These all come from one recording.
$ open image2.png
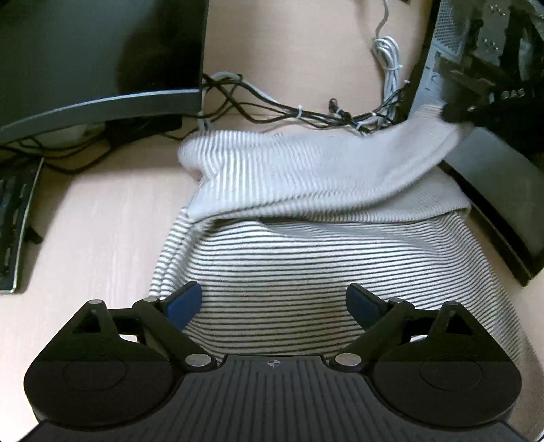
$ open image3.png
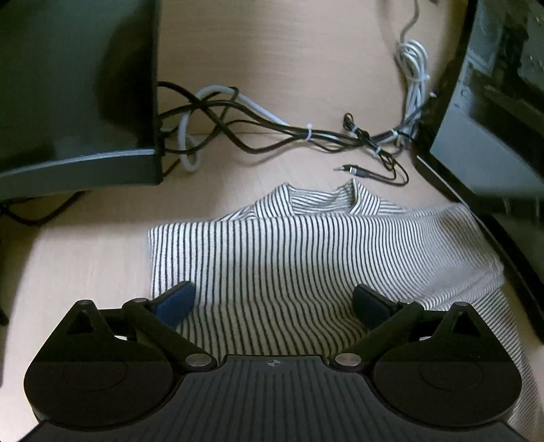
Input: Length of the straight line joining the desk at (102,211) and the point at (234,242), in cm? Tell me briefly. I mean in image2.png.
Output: Estimated: 12.9 centimeters.
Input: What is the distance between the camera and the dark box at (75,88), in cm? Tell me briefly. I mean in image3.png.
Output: 6.7 centimeters.
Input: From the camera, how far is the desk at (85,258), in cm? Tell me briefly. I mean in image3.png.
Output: Depth: 15.9 centimeters.
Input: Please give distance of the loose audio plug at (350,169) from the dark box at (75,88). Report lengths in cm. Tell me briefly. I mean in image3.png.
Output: Approximately 29.6 centimeters.
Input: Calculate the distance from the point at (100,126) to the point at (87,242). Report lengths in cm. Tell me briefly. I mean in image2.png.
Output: My estimate is 19.6 centimeters.
